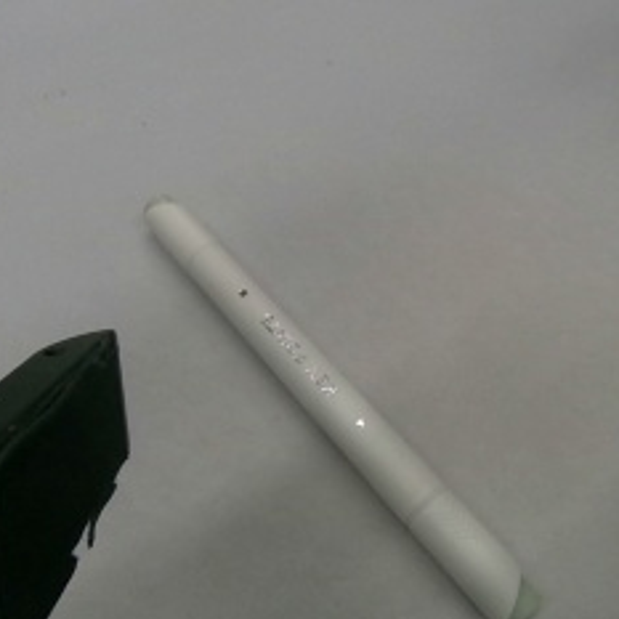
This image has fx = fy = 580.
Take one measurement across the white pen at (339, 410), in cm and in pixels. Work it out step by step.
Actual size ≈ 1.3 cm
Edges: (322, 426), (360, 393)
Size in the image = √((360 - 322)² + (426 - 393)²) = 50 px
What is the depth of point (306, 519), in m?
0.136
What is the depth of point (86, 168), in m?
0.199
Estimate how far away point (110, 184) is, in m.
0.195
